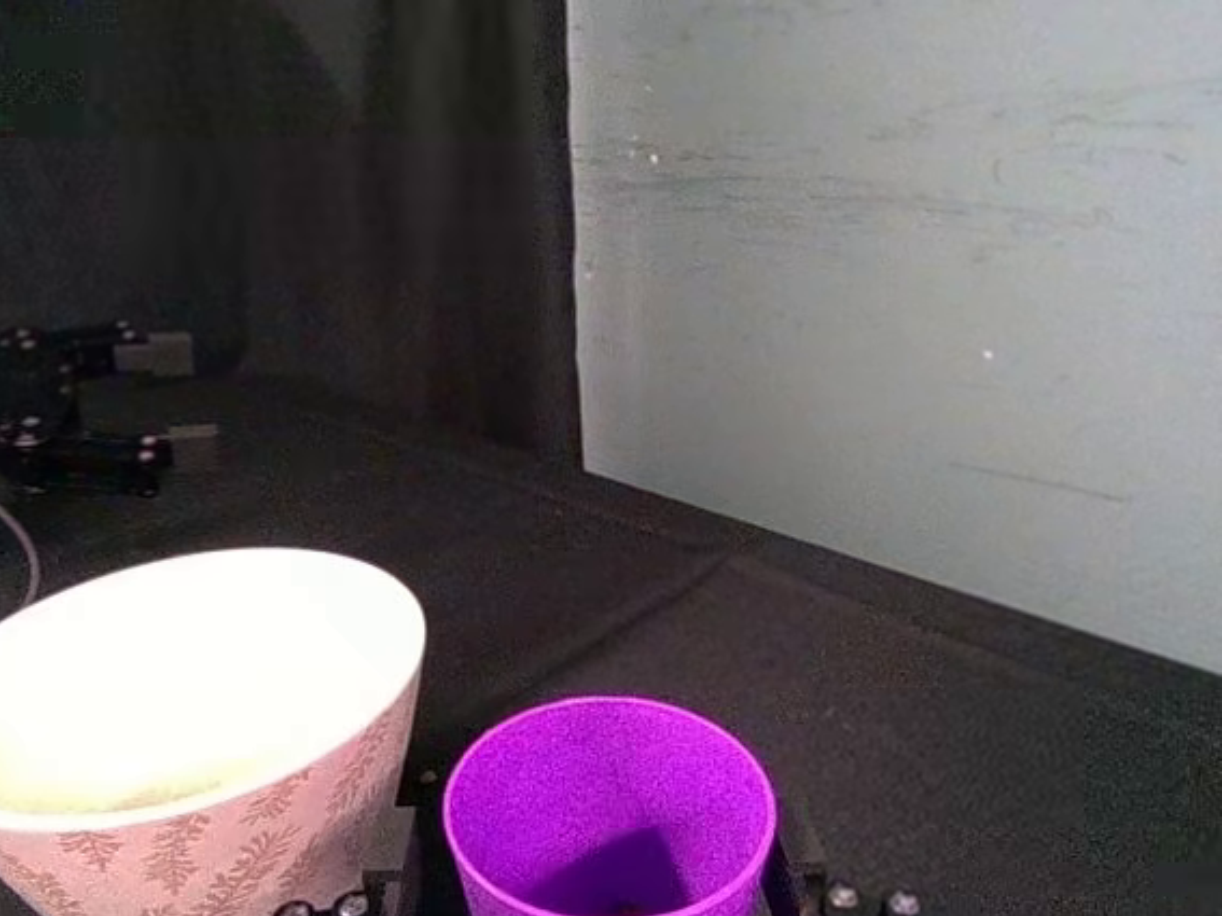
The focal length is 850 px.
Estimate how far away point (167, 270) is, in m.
0.740
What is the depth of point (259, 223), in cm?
76.5
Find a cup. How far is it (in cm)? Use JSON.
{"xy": [167, 748], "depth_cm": 28.7}
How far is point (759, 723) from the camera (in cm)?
31.3
